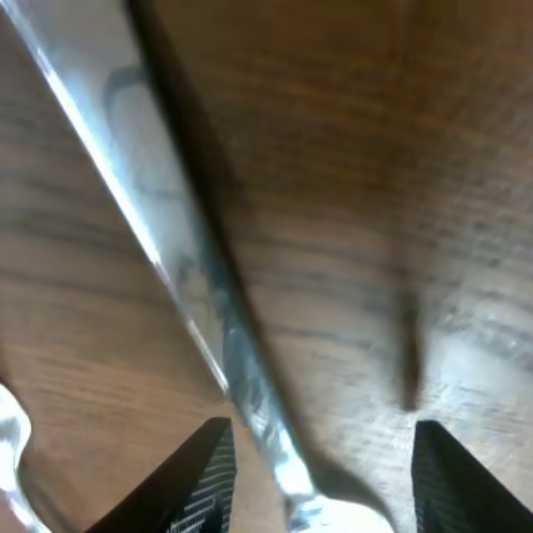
> how far to the metal utensil seen at (76,31) from the fingertips
Report lengths in m. Use a full sentence.
The separation between the fingertips and the metal utensil seen at (76,31) measures 0.082 meters.
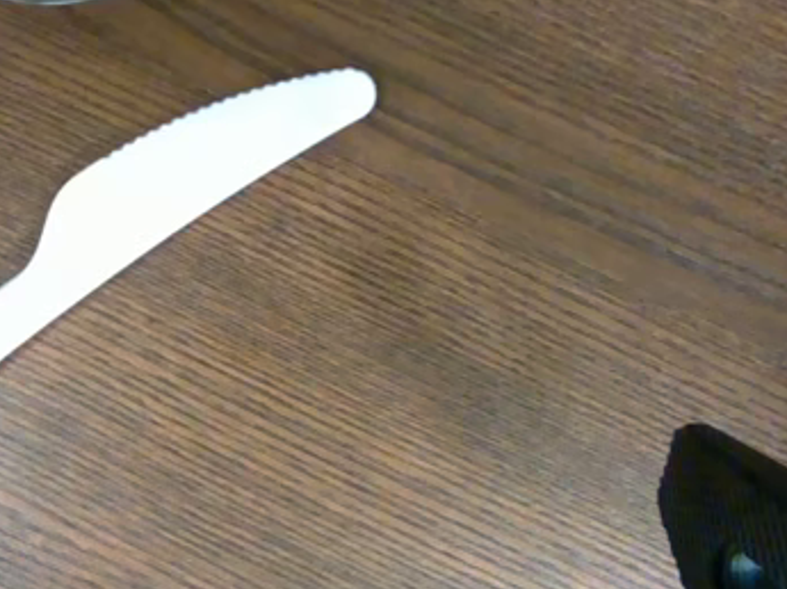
> how far to the white plastic knife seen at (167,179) from the fingertips
Report lengths in m. Use a full sentence.
The separation between the fingertips and the white plastic knife measures 0.083 meters.
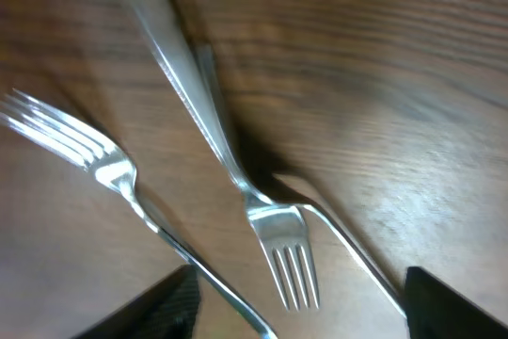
> how far to the fork seen at (30,117) from the fingertips
Report lengths in m. Use a full sentence.
The separation between the fingertips and the fork seen at (30,117) measures 0.134 meters.
